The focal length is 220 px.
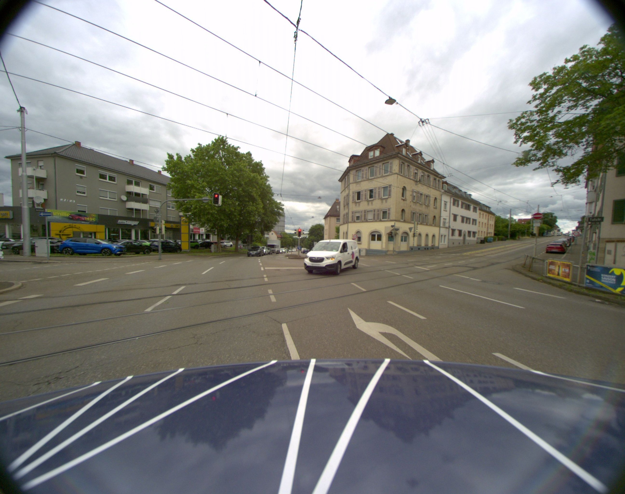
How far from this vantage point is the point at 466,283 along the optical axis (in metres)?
10.4

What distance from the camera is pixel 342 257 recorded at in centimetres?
1162

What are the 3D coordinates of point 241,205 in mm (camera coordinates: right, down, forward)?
(-11624, -7045, 35501)

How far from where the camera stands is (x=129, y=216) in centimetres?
3841

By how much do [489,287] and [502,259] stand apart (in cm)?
1829

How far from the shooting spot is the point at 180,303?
6270mm

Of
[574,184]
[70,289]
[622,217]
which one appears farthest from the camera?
[622,217]

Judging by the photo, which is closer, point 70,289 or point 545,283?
point 70,289

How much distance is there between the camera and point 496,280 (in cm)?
1136

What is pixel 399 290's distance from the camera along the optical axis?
826 cm

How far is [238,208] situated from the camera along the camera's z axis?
2976cm

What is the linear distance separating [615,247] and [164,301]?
843 inches

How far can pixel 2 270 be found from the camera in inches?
473

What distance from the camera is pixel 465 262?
19448mm

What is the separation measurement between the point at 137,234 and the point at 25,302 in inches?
1639

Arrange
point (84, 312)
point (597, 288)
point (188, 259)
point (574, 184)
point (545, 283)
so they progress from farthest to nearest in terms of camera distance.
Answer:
point (188, 259), point (574, 184), point (545, 283), point (597, 288), point (84, 312)

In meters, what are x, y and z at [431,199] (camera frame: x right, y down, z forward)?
(18.90, -7.99, 35.19)

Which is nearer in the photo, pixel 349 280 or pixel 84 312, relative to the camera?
pixel 84 312

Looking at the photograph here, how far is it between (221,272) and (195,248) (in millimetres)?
32587

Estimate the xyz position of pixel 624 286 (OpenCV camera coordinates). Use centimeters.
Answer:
(1073, 126, 756)

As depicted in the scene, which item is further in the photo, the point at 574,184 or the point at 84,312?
the point at 574,184

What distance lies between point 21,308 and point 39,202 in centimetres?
3721

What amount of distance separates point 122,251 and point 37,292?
628 inches
